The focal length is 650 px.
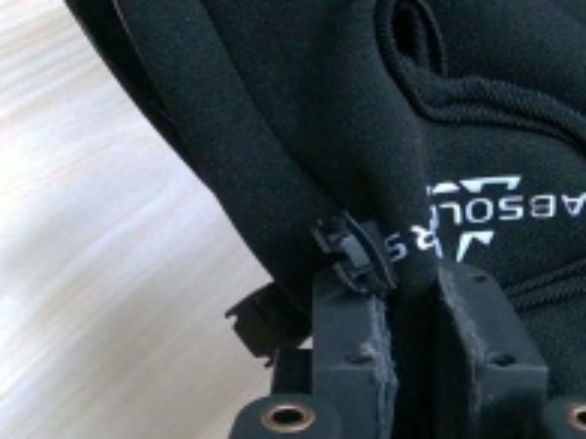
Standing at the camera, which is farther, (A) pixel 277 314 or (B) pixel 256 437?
(A) pixel 277 314

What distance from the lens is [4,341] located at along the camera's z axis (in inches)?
8.31

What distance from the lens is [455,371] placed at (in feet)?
0.26

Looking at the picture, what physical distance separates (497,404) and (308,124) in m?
0.05

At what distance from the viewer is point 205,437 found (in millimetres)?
211

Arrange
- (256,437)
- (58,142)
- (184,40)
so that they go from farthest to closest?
(58,142) > (184,40) > (256,437)

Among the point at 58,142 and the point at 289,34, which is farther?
the point at 58,142

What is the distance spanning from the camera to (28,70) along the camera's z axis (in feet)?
0.88

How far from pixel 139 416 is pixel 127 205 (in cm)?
7.9

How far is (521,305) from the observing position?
0.11m

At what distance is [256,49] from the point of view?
0.318ft

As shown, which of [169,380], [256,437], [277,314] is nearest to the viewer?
[256,437]

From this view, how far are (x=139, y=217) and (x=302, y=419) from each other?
18.8 centimetres

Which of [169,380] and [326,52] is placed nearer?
[326,52]

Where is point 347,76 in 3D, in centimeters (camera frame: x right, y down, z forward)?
(0.8, -2.0, 9.5)

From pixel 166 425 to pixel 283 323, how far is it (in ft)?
0.38

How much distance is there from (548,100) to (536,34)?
1.1 cm

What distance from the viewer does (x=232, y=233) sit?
0.25 metres

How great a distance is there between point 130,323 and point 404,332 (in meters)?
0.15

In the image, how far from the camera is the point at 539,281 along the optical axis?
0.11 metres

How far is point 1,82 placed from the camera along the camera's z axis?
0.26 meters

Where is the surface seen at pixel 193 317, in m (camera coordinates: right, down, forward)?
(-0.035, 0.035, 0.232)

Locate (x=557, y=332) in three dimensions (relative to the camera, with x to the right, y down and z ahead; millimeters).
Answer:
(46, 19, 108)
